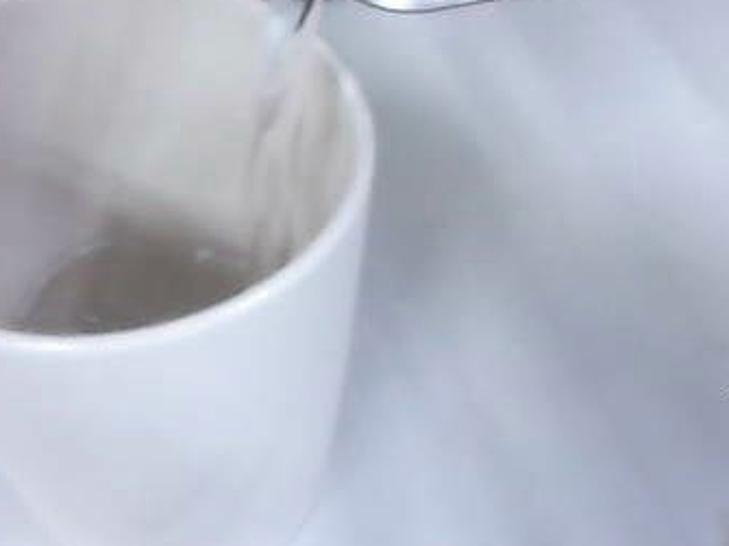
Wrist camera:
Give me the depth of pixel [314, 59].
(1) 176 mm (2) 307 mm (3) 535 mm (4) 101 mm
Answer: 1
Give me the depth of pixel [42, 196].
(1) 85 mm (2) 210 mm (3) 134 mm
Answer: 2
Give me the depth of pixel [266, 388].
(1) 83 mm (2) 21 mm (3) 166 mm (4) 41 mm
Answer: 3
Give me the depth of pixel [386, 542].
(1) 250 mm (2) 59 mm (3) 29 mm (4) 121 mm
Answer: 1
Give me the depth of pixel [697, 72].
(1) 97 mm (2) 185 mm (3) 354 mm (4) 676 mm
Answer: 3
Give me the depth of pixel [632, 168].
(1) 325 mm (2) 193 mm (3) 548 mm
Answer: 1
